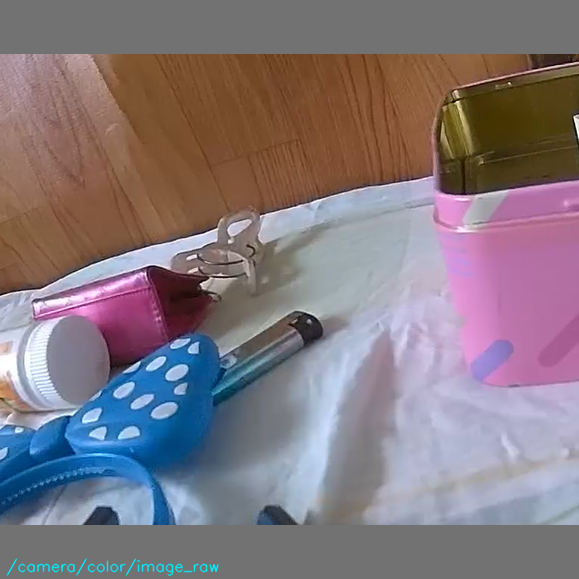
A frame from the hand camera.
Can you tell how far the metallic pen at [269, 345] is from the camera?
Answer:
About 0.261 metres.
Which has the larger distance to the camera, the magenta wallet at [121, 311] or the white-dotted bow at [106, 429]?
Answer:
The magenta wallet.
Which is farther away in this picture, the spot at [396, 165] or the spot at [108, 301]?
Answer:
The spot at [396, 165].
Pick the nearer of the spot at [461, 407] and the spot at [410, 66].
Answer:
The spot at [461, 407].
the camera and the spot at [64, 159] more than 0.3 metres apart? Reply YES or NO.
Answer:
YES.
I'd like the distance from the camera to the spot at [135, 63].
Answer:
About 0.475 metres.
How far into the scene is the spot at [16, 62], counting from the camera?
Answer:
About 0.490 metres.
